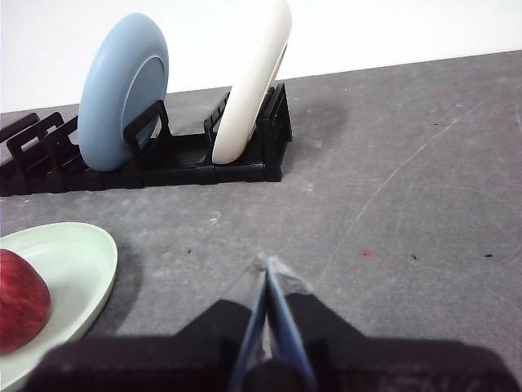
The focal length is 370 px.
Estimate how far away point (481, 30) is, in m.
0.656
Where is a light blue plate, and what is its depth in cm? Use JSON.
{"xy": [127, 77], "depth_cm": 38.9}
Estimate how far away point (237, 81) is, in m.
0.339
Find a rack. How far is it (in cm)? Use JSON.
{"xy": [51, 165], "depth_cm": 52.6}
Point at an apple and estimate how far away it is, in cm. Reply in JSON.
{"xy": [24, 291], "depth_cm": 26.3}
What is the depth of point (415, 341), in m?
0.058
